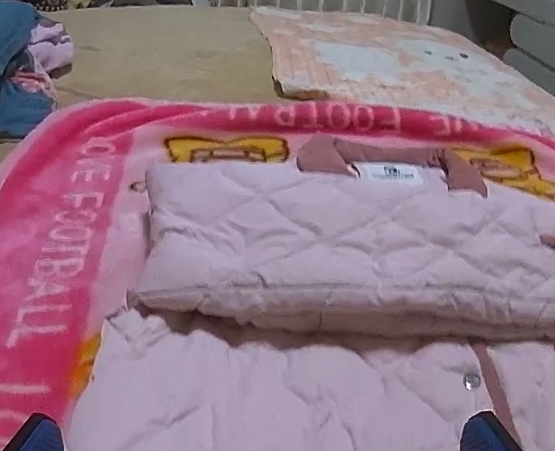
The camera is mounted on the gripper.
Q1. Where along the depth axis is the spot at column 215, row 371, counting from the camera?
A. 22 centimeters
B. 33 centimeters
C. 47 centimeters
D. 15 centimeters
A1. B

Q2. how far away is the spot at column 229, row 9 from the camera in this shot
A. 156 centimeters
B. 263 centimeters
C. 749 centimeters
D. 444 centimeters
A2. A

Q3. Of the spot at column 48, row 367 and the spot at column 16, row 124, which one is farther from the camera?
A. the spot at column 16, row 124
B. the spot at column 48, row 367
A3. A

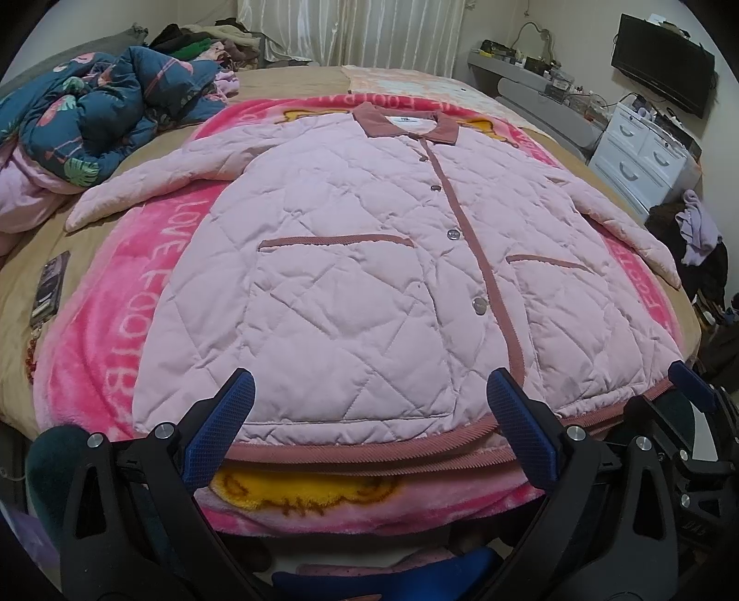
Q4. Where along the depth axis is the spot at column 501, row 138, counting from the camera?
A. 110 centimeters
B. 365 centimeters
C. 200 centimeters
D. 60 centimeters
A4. D

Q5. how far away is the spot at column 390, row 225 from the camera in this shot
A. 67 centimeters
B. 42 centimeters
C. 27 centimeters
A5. C

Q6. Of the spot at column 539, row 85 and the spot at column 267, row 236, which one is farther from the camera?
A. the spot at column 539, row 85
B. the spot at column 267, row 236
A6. A

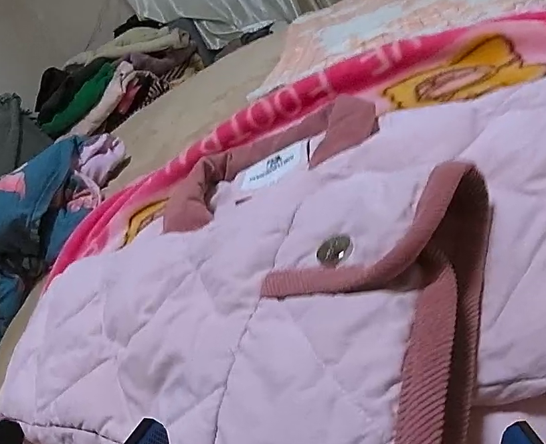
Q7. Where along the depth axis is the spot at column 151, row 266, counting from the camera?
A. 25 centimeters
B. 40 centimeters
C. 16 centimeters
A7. A

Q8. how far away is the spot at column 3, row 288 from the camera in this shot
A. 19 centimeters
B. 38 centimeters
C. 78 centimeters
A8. C

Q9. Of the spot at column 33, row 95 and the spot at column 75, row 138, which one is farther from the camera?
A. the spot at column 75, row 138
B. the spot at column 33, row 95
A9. B

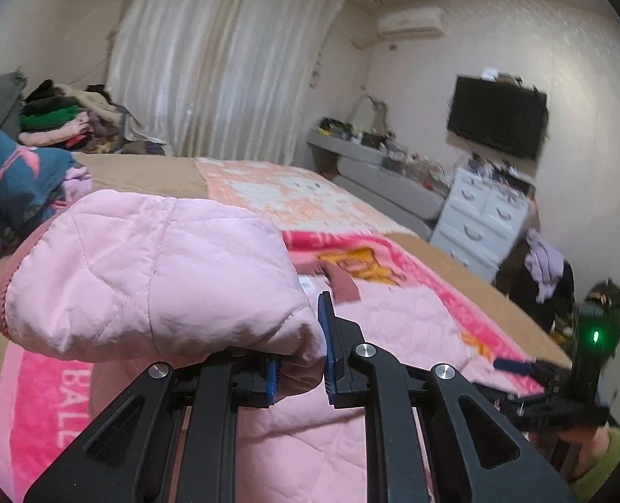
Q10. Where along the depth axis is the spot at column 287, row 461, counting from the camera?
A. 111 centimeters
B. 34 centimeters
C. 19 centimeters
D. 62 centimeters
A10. C

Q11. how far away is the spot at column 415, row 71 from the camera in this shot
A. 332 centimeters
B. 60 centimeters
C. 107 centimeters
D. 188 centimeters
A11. D

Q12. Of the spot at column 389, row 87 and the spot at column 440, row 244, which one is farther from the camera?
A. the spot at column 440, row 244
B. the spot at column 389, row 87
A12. B

